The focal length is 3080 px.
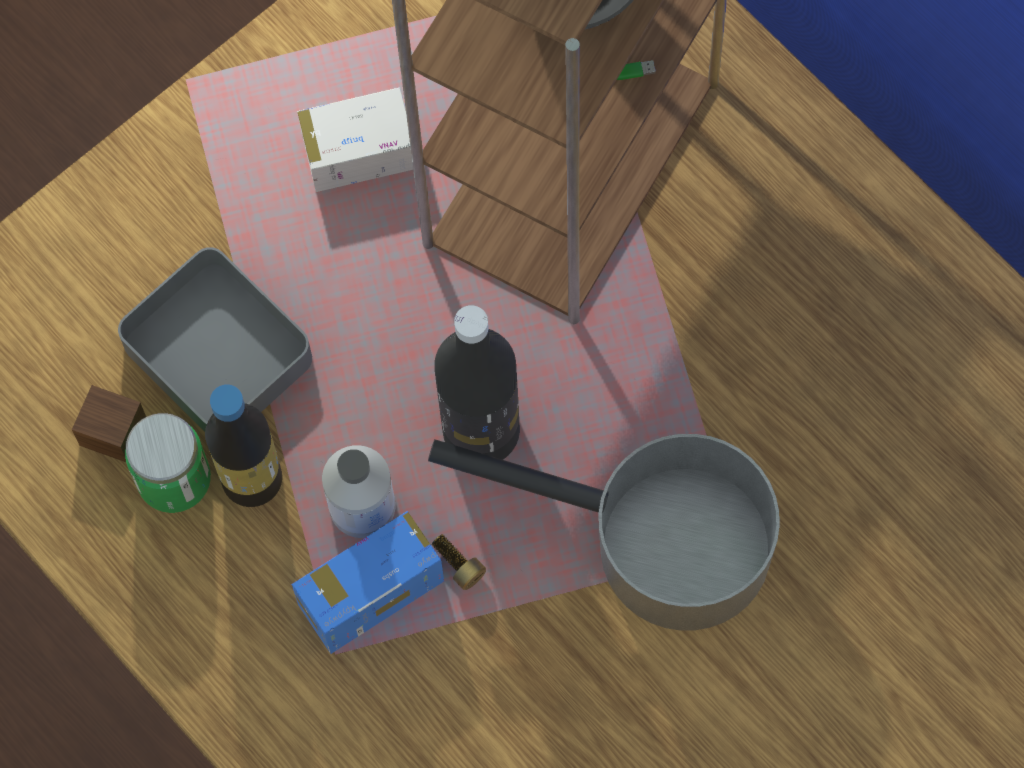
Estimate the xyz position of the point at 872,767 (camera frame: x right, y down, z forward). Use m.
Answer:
(0.340, 0.362, 2.904)

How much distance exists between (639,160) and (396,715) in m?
0.62

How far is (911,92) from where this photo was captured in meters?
3.19

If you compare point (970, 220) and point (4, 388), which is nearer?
point (4, 388)

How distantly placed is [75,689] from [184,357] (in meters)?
0.97

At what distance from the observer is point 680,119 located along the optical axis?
3.12 m

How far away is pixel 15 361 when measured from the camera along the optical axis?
10.037 ft

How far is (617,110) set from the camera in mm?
2903

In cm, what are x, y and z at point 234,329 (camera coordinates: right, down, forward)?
(-27.6, -5.4, 306.2)

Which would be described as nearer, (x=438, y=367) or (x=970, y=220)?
(x=438, y=367)

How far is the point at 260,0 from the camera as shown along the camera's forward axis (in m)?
4.23

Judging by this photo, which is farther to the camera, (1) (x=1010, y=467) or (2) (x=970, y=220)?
(2) (x=970, y=220)

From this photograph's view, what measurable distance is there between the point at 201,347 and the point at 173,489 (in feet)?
0.61

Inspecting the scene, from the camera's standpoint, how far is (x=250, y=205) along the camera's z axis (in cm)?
311.0

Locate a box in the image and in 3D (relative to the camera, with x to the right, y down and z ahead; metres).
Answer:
[356, 139], at (-0.155, -0.244, 3.068)

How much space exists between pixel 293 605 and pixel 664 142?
0.60 m

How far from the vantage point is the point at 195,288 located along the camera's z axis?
3.08 m

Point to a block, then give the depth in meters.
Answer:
[107, 422], 2.983 meters

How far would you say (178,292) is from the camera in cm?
307.6
